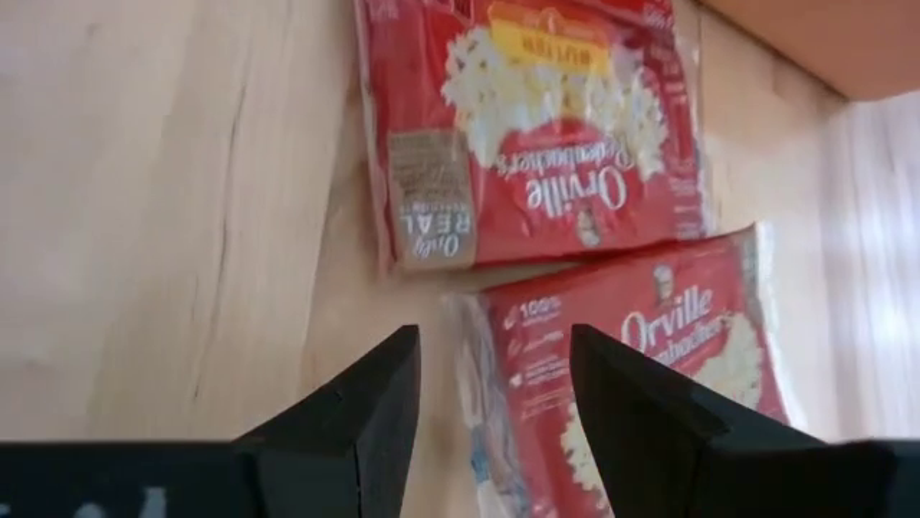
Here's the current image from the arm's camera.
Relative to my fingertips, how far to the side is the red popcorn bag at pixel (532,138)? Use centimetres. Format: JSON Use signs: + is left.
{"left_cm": -1.6}
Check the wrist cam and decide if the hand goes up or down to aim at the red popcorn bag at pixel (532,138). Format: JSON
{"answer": "up"}
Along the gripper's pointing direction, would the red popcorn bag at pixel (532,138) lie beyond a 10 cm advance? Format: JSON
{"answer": false}
